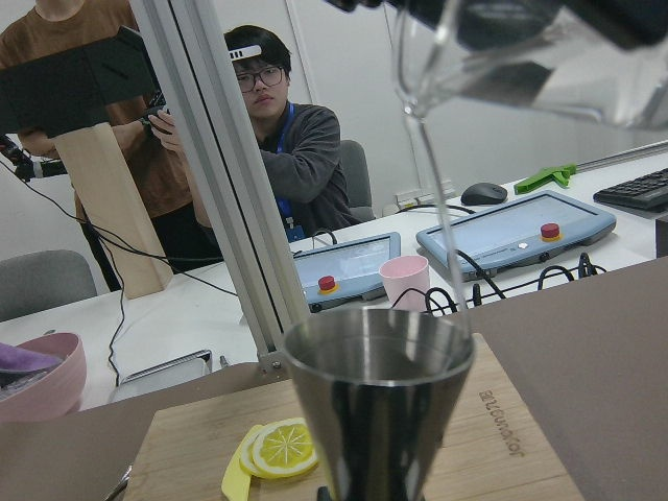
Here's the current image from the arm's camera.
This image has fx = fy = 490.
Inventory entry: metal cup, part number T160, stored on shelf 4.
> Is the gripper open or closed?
I can't tell whether the gripper is open or closed, because its fingers aren't clearly visible.
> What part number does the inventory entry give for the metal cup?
The part number given for the metal cup is T160.
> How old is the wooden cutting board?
The photo can't show how old the cutting board is.
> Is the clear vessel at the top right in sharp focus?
No, the clear vessel at the top right looks blurry.
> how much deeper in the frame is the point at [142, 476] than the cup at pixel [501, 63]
approximately 0.235m
